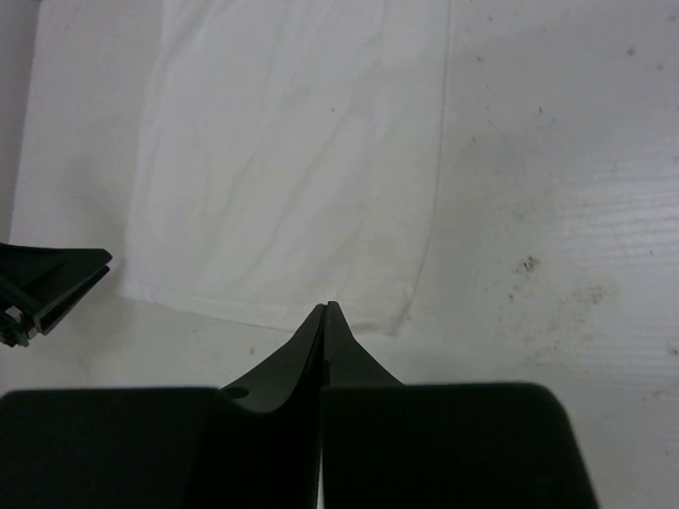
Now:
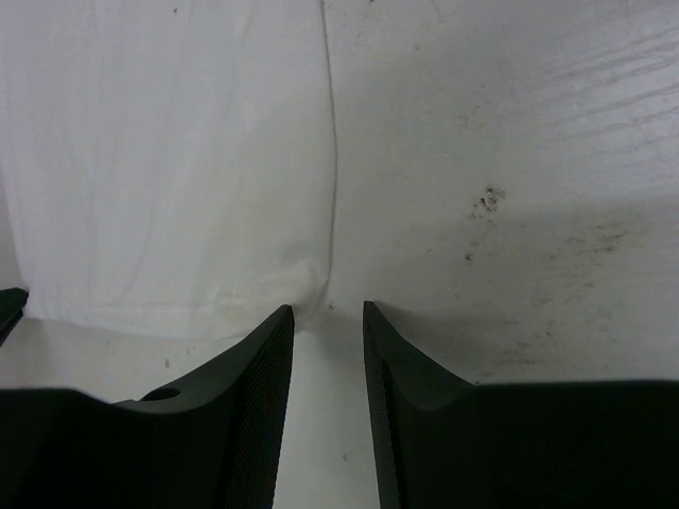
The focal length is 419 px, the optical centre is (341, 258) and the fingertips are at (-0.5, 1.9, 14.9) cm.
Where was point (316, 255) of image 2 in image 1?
[407, 283]
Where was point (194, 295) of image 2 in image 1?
[299, 298]
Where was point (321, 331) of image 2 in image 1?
[400, 336]
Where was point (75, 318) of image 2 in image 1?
[171, 303]
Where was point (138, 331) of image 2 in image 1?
[232, 321]
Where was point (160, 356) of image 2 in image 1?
[247, 343]
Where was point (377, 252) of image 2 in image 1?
[450, 286]
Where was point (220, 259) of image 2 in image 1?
[329, 275]
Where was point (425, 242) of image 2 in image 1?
[484, 284]
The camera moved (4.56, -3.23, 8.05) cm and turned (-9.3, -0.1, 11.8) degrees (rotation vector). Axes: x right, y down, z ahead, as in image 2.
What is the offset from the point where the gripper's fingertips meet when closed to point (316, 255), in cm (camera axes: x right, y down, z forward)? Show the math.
Match in image 1: (407, 283)
Lens distortion: small
Without the rotation = (407, 283) rotated by (9.3, 0.1, -11.8) degrees = (405, 201)
Disparity in x = 405 - 316 = 89 px
Pixels from centre = 405 - 341 = 64 px
Depth = (focal length * move right - pixels from centre * move ahead) / disparity = (419 * 4.56 - 64 * 8.05) / 89 = (1910.64 - 515.2) / 89 = 1395.44 / 89 = 15.7 cm
Right of the camera = (x - centre x) * depth / focal length = (316 - 341) * 15.7 / 419 = -0.9 cm
Down from the camera = (y - centre y) * depth / focal length = (255 - 258) * 15.7 / 419 = -0.1 cm
Offset = (right, down, depth) - fingertips = (-0.9, -0.1, 15.7) - (-0.5, 1.9, 14.9) = (-0.4, -2.0, 0.8) cm
Would the fingertips close on that exact spot? no
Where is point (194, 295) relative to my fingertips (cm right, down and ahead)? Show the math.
Match in image 1: (299, 298)
Lens distortion: small
Without the rotation = (299, 298) rotated by (9.3, 0.1, -11.8) degrees = (302, 238)
Disparity in x = 302 - 194 = 108 px
Pixels from centre = 302 - 341 = -39 px
Depth = (focal length * move right - pixels from centre * move ahead) / disparity = (419 * 4.56 - (-39) * 8.05) / 108 = (1910.64 - (-313.95)) / 108 = 2224.59 / 108 = 20.6 cm
Right of the camera = (x - centre x) * depth / focal length = (194 - 341) * 20.6 / 419 = -7.2 cm
Down from the camera = (y - centre y) * depth / focal length = (295 - 258) * 20.6 / 419 = 1.8 cm
Offset = (right, down, depth) - fingertips = (-7.2, 1.8, 20.6) - (-0.5, 1.9, 14.9) = (-6.7, -0.1, 5.7) cm
Would the fingertips close on that exact spot? no
